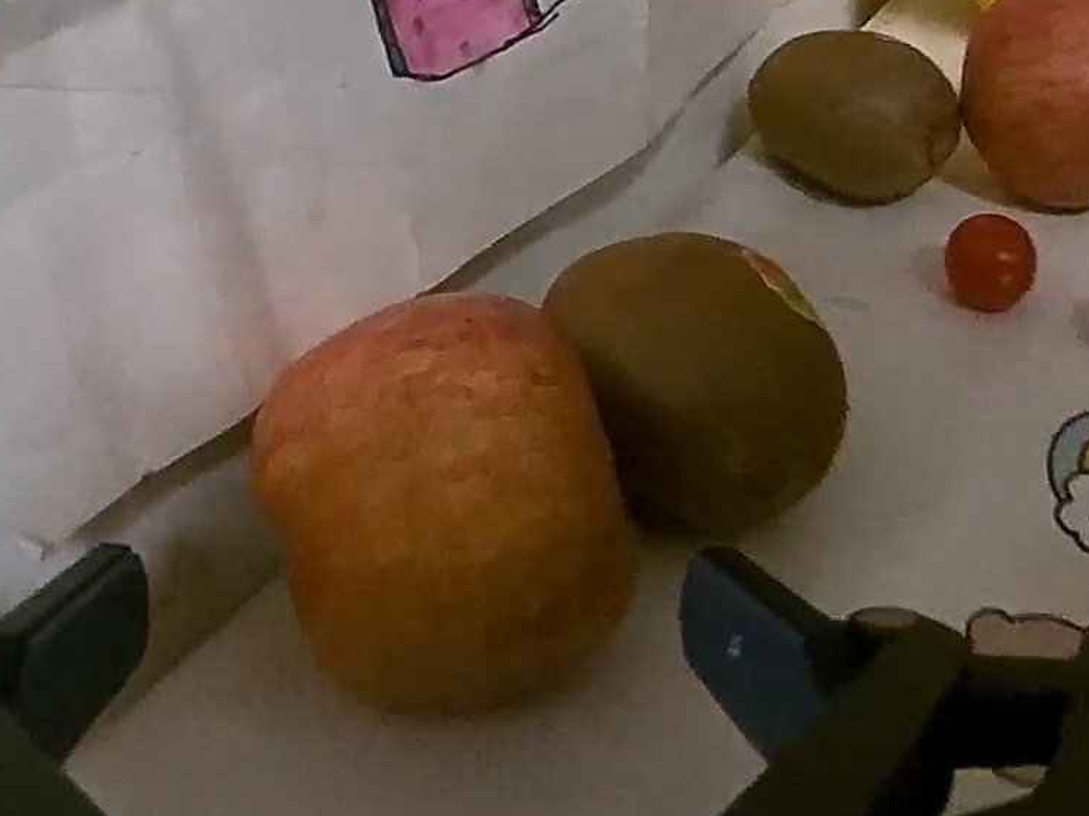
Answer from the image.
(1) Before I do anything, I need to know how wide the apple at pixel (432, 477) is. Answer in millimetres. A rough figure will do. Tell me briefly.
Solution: Edge to edge, the apple at pixel (432, 477) spans 50 mm.
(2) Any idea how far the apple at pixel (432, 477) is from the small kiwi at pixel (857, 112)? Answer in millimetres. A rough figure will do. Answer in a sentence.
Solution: The small kiwi at pixel (857, 112) lies at a distance from the apple at pixel (432, 477) of about 200 mm.
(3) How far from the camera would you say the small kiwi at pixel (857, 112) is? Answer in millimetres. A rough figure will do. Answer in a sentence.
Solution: The small kiwi at pixel (857, 112) is at a depth of 287 mm.
